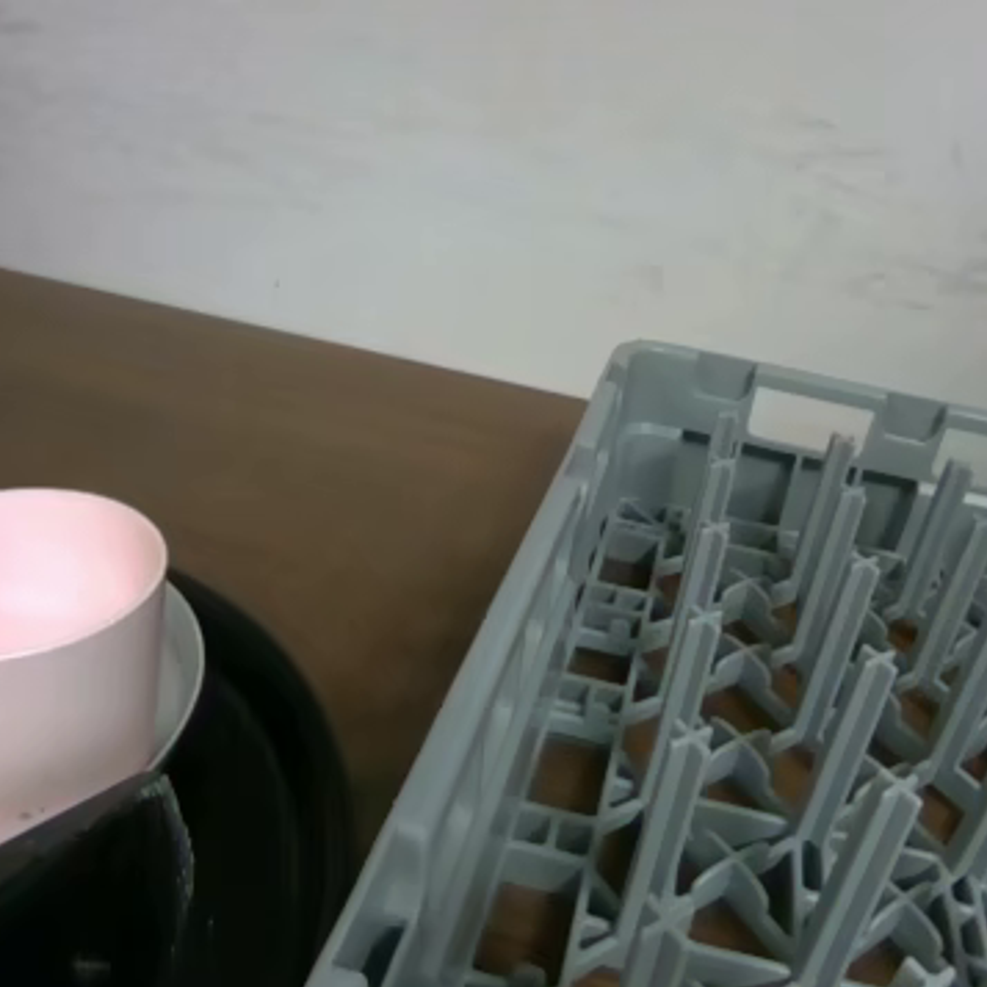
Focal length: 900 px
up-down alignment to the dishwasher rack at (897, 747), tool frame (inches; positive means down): 6.6
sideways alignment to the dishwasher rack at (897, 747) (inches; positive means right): 4.4
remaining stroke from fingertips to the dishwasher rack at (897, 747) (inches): 8.3
